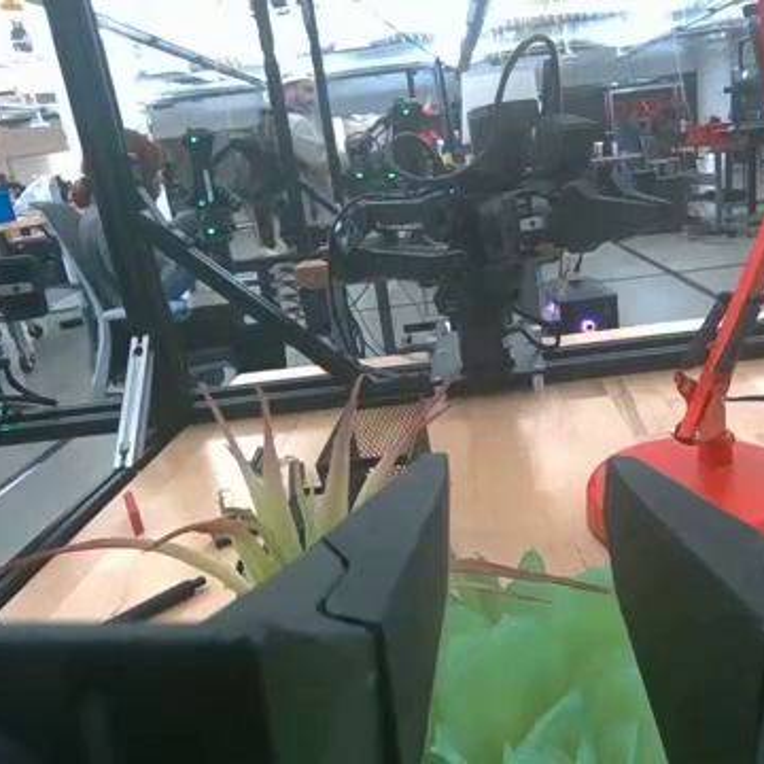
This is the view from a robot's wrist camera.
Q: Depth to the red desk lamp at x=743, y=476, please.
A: 45.7 cm
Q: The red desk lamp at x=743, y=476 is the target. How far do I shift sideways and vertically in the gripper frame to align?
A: 17.2 cm to the right, 16.4 cm down
